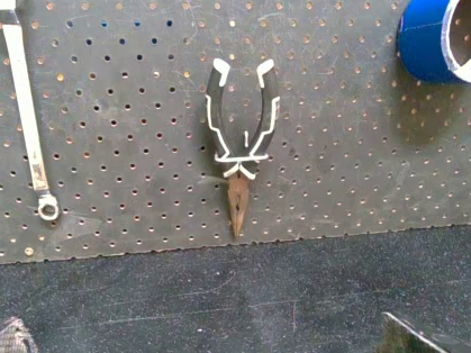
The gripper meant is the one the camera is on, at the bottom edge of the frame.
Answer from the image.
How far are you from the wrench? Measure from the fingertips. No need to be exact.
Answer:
28 centimeters
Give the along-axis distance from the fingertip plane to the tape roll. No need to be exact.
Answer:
31 centimeters
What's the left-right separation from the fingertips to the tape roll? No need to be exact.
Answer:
23 centimeters to the right
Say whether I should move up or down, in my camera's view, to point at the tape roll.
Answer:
up
